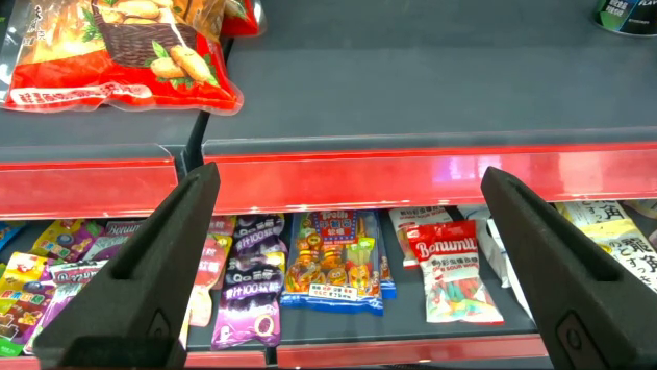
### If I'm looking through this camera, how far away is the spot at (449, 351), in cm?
Approx. 46.9 cm.

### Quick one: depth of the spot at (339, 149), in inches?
Approx. 9.2 in.

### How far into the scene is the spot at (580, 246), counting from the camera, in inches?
Approx. 3.3 in.

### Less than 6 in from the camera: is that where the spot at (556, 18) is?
No.

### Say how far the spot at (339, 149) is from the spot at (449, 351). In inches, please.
Approx. 15.1 in.

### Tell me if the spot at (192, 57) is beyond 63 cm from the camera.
No.

